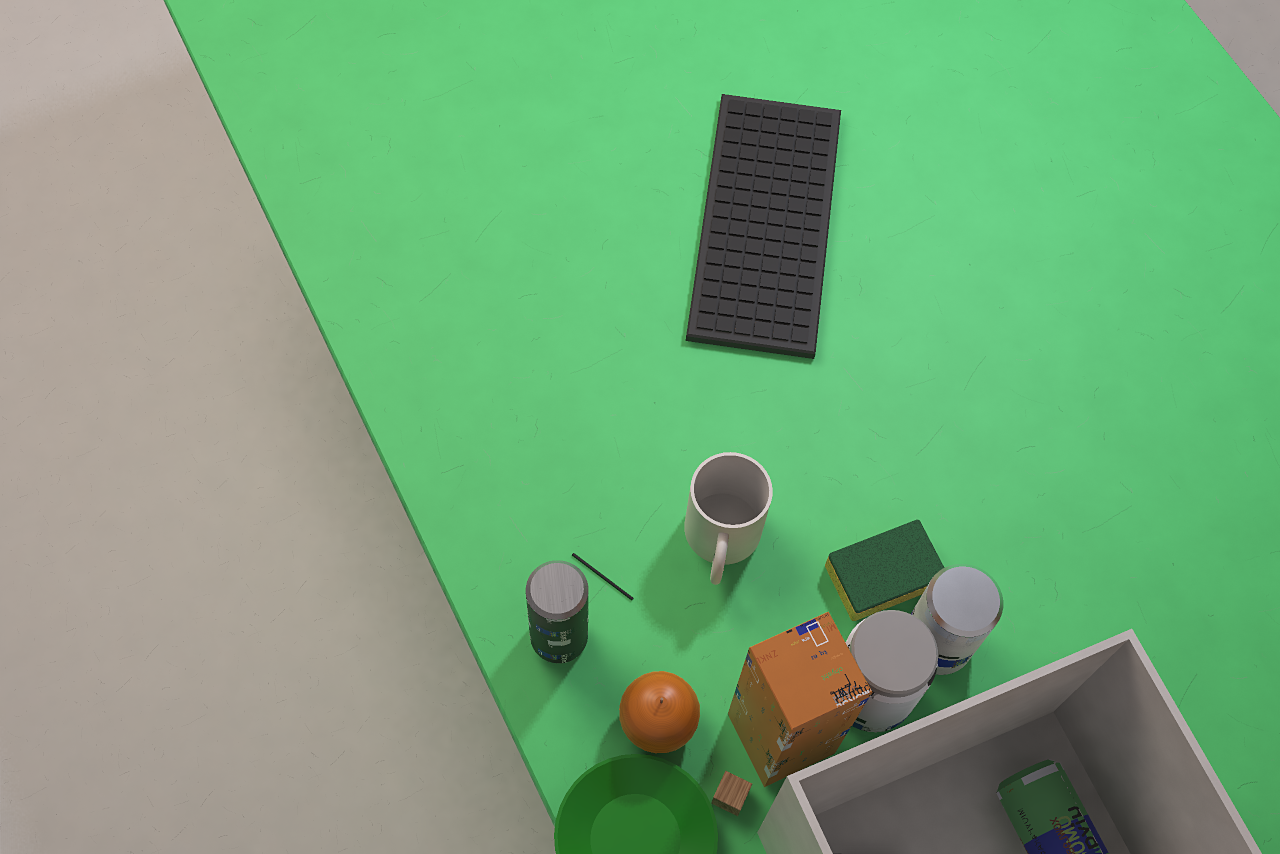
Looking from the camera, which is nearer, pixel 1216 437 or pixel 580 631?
pixel 580 631

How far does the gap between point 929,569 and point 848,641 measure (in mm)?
150

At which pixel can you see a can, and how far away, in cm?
(557, 611), 130.7 cm

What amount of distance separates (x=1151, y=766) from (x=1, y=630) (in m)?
1.506

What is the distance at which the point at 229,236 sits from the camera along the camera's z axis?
2.356 metres

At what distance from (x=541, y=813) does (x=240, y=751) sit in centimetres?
39.9

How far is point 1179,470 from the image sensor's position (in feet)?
5.020

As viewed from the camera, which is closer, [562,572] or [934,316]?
[562,572]

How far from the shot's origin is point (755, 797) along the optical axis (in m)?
1.380

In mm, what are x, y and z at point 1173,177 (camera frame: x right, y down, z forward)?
(572, -267, 1678)

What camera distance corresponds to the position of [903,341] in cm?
158.1

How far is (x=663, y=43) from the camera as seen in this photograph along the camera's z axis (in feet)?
5.679

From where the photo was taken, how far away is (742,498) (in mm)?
1495

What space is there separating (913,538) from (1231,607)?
1.012 feet

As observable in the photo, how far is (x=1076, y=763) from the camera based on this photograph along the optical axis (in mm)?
1400

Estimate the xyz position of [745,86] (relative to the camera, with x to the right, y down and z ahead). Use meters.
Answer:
(0.115, -0.372, 1.710)

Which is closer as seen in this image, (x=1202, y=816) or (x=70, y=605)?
(x=1202, y=816)

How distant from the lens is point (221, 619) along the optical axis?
82.74 inches
